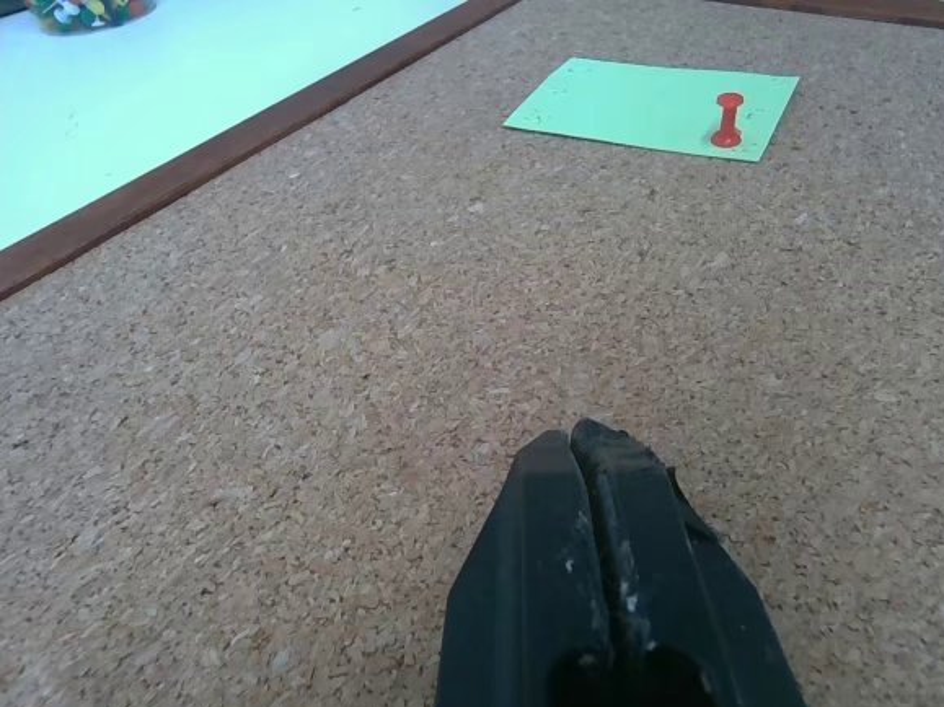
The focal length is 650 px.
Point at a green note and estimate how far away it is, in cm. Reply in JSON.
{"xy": [646, 106], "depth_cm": 19.1}
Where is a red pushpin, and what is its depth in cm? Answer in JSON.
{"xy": [726, 137], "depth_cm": 17.1}
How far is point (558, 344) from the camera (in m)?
0.13
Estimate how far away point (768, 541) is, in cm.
9.6
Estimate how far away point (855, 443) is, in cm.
10.6
